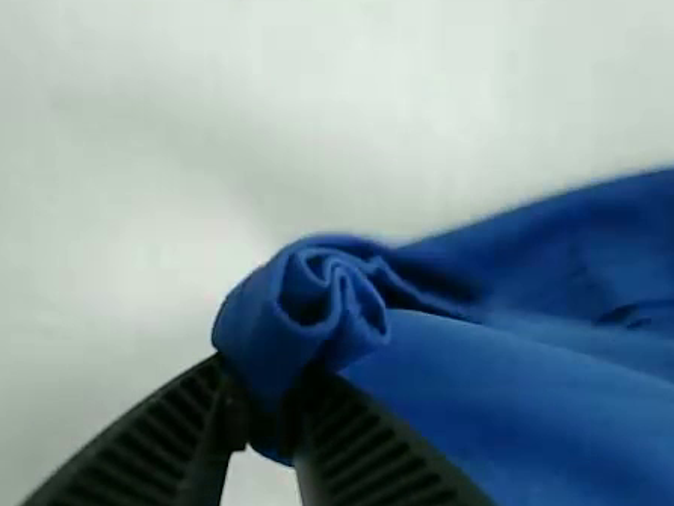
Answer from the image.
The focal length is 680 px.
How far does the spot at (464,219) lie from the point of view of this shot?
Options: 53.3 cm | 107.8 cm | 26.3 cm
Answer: 26.3 cm
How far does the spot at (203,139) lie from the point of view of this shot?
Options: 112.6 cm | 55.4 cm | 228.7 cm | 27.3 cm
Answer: 27.3 cm
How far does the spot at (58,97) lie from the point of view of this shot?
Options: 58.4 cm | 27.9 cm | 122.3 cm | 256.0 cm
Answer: 27.9 cm
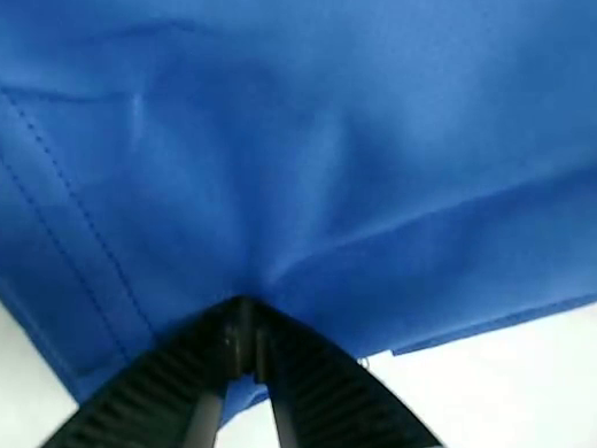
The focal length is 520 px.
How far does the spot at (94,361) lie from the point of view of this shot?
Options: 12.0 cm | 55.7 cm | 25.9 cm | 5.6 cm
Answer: 12.0 cm
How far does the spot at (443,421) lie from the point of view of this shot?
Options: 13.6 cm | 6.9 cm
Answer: 13.6 cm
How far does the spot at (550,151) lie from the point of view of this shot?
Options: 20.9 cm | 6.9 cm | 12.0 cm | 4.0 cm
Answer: 12.0 cm
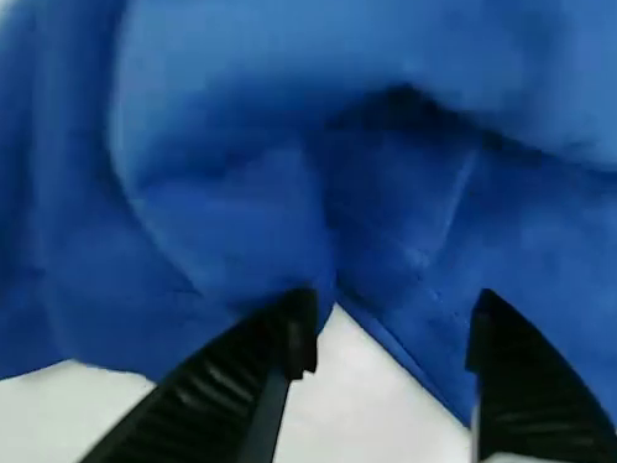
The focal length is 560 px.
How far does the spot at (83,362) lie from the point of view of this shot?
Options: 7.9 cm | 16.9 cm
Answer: 16.9 cm
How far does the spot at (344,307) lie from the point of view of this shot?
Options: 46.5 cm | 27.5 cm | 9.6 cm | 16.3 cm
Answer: 16.3 cm
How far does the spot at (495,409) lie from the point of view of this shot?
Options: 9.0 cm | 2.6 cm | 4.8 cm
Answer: 9.0 cm
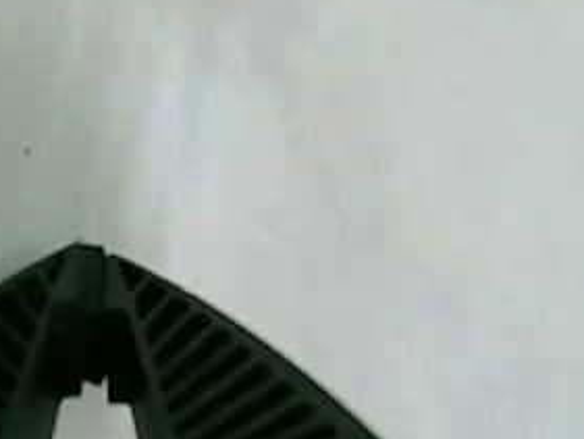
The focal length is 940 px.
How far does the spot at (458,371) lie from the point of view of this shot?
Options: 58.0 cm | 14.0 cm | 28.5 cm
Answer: 14.0 cm
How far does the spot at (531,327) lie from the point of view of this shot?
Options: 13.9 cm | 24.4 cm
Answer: 13.9 cm
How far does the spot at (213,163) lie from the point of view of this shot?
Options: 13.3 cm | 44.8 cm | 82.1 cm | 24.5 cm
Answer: 13.3 cm
